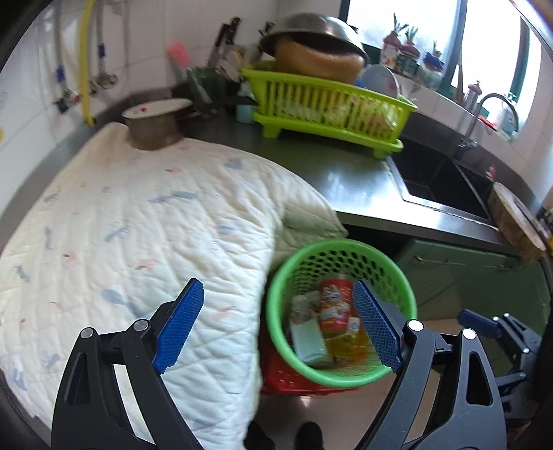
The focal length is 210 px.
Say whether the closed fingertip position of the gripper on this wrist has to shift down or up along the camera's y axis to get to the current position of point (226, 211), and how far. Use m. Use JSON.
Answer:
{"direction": "up", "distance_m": 0.053}

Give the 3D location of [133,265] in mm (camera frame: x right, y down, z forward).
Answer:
(-205, 59, 247)

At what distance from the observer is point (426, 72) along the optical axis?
51.7 cm

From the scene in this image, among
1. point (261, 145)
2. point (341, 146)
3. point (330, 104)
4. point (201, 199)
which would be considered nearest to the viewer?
point (201, 199)

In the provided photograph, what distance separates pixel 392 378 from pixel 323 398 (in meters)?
0.375

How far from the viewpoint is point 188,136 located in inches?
19.55

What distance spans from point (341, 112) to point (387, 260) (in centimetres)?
34.6

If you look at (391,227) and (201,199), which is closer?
(201,199)

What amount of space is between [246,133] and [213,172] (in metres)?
0.206

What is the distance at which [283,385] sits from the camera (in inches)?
16.22

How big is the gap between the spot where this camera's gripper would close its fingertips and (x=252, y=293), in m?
0.136

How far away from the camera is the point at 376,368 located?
0.268m

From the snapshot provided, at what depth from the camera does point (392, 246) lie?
17.76 inches

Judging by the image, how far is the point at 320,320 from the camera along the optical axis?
0.394 meters

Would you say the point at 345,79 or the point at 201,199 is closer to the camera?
the point at 201,199

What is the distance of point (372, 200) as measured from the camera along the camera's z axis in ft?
1.303

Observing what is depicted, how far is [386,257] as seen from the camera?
377mm

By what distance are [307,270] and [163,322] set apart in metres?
0.367

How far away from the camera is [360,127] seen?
1.500 ft

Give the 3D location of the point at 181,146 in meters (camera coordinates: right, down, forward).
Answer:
(-0.232, -0.185, 0.450)

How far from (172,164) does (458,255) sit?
745 mm

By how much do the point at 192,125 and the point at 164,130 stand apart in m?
0.155

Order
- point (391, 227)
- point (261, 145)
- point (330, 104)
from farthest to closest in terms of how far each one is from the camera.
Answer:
point (261, 145) > point (330, 104) > point (391, 227)

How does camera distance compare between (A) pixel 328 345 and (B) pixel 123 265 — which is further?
(A) pixel 328 345

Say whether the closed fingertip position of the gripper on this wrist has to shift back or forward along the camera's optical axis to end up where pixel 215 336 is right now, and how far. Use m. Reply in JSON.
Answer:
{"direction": "forward", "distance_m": 0.076}

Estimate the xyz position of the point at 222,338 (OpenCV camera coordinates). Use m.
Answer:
(-0.063, 0.127, 0.207)

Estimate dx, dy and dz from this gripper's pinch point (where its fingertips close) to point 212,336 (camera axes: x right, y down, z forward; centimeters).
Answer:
(-7.3, 9.1, 7.5)
